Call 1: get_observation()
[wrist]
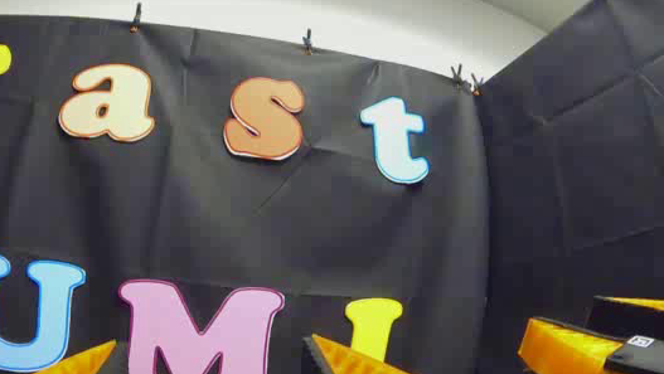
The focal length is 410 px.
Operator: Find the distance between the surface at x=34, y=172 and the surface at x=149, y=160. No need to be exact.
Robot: 25 cm.
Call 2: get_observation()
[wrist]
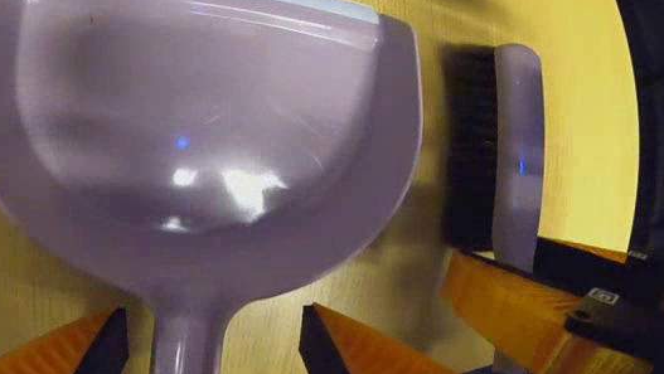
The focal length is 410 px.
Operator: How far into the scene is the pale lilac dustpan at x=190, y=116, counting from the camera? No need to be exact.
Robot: 15 cm.
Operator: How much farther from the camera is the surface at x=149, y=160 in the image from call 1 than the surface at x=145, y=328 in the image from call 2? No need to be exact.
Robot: 59 cm.
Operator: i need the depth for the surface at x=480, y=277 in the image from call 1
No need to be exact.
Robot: 102 cm.
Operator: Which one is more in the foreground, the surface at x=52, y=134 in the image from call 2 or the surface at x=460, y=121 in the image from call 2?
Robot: The surface at x=52, y=134 in the image from call 2.
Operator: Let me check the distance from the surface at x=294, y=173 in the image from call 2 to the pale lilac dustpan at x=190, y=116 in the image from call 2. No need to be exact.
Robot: 5 cm.
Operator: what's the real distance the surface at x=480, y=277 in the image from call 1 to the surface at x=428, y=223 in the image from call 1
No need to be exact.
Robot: 25 cm.
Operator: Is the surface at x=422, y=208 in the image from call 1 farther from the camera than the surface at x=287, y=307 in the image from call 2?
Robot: Yes.
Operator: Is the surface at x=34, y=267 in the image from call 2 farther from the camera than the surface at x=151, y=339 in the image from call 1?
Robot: No.
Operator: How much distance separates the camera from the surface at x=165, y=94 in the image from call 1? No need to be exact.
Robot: 78 cm.
